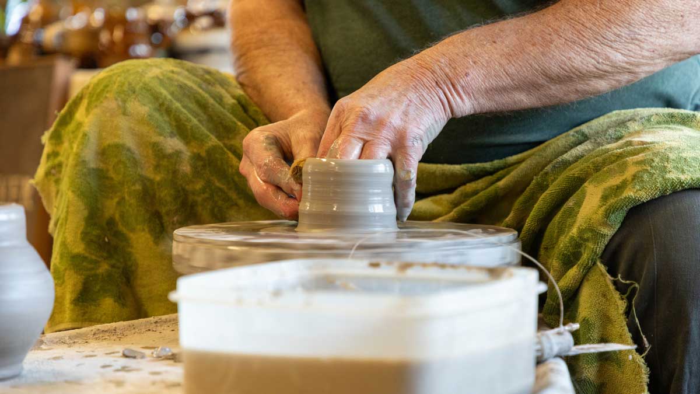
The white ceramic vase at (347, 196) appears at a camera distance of 3.5 ft.
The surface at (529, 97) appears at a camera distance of 4.1 ft.
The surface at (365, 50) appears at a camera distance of 4.7 ft.
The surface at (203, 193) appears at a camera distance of 4.6 ft.
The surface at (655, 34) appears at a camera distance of 4.0 ft.
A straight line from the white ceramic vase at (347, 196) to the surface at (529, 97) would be 0.9 ft long.
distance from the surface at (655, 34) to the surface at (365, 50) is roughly 1.2 ft
